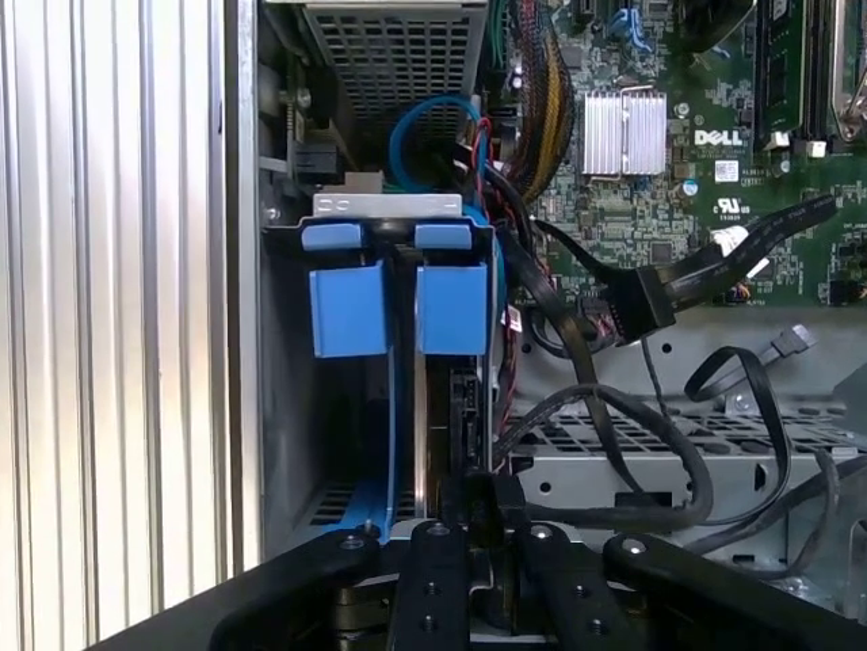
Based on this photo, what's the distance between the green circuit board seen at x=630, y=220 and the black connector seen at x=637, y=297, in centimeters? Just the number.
19.5
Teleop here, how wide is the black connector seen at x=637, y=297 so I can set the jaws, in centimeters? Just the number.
1.3
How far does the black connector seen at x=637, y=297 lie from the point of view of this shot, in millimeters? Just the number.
116
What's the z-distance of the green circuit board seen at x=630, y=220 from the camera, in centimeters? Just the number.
29.2
